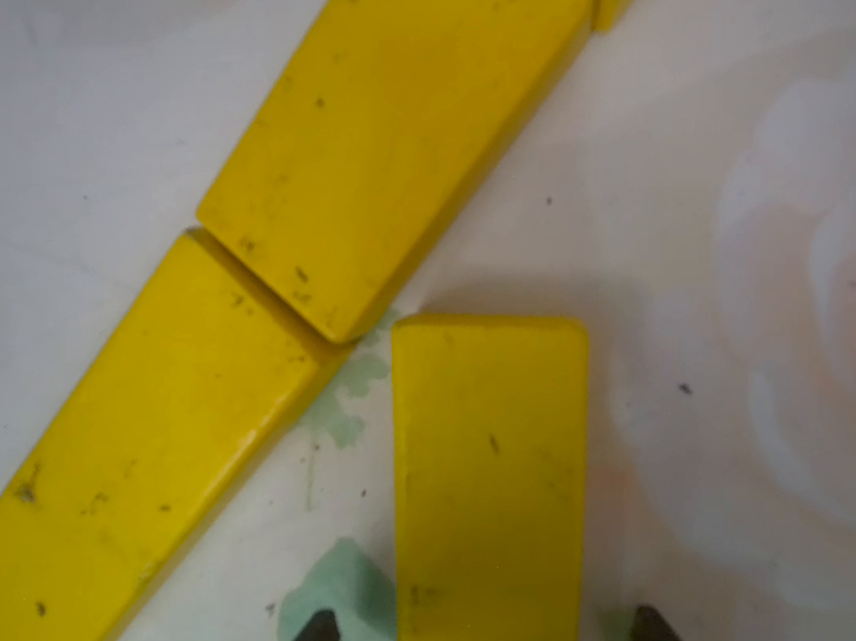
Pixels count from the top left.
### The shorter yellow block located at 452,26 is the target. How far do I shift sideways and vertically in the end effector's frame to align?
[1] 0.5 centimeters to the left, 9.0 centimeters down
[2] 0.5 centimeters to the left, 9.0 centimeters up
2

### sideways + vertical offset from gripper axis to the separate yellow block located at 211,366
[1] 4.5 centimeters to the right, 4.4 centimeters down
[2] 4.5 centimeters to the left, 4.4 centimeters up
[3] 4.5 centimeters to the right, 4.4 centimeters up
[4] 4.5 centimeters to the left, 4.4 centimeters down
2

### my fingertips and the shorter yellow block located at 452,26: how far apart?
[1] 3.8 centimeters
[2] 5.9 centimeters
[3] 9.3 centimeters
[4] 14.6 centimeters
3

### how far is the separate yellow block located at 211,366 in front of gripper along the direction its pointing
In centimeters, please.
1.1 centimeters.

